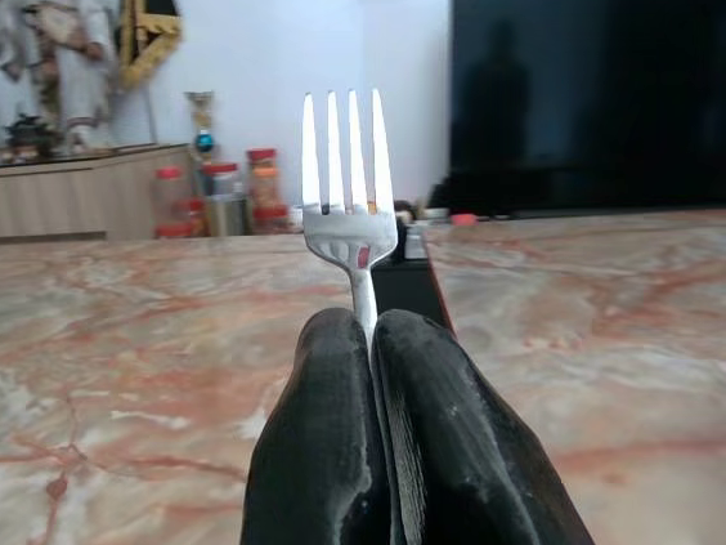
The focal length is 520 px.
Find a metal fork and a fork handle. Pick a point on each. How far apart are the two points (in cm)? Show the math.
Metal fork: pixel (353, 239), depth: about 12.5 cm
Fork handle: pixel (361, 277), depth: about 11.8 cm
Gap in the image plane: about 1.0 cm
Depth gap = 12.5 - 11.8 = 0.7 cm
Distance = sqrt(gap in the image plane^2 + depth gap^2) = sqrt(1.0^2 + 0.7^2) = 1.2 cm
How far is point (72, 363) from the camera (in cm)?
52.4
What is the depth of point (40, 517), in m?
0.316
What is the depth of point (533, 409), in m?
0.382
